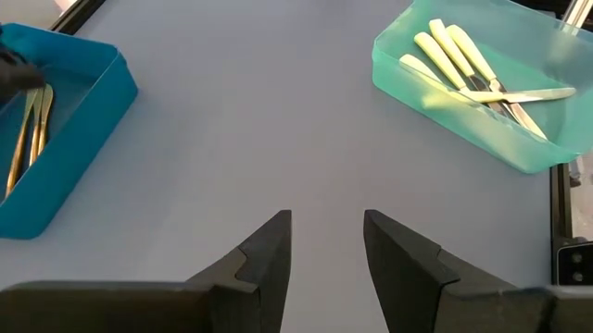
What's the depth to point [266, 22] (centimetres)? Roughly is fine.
Its depth is about 50 cm.
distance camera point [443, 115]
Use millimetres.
I'd say 385 mm.
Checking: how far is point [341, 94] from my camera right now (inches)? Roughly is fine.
Around 17 in.
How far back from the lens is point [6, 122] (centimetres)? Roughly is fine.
42 cm from the camera.
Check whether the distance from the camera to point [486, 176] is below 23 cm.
No
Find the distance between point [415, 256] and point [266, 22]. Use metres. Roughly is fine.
Just about 0.51 m.
